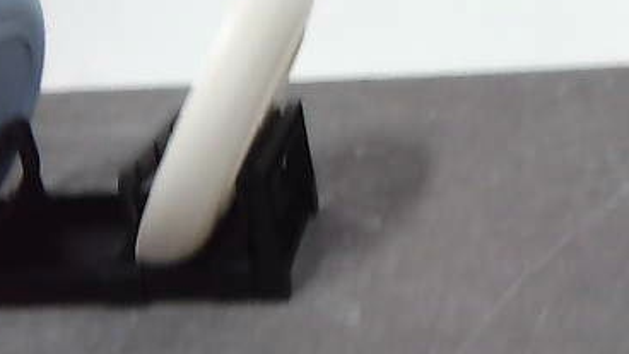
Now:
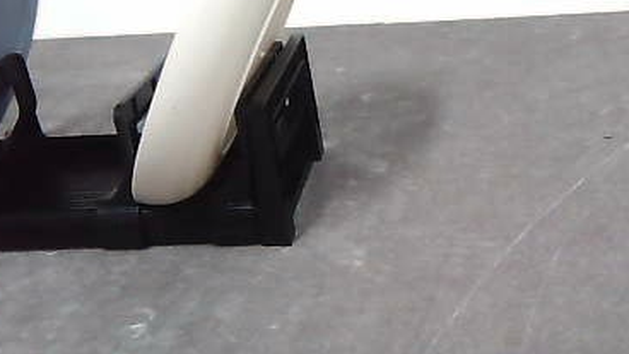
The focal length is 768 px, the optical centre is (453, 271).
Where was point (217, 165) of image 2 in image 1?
[218, 227]
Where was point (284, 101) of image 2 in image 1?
[282, 164]
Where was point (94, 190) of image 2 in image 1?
[96, 249]
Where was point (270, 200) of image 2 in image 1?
[268, 256]
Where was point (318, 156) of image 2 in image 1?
[314, 212]
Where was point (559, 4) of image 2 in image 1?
[546, 60]
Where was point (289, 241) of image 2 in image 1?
[287, 297]
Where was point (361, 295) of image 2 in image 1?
[356, 351]
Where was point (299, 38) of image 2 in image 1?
[296, 103]
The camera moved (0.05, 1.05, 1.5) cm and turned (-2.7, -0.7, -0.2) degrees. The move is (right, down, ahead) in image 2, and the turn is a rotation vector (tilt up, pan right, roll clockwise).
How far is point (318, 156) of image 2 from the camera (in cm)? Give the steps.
Match in image 1: (314, 212)
Lens distortion: small
Without the rotation = (314, 212) rotated by (2.7, 0.7, 0.2) degrees = (323, 175)
Parallax in y = 175 - 156 = 19 px
Pixels from centre = 175 - 271 = -96 px
Depth = (focal length * move down - pixels from centre * move ahead) / parallax = (768 * 1.05 - (-96) * 1.5) / 19 = (806.4 - (-144)) / 19 = 950.4 / 19 = 50.0 cm
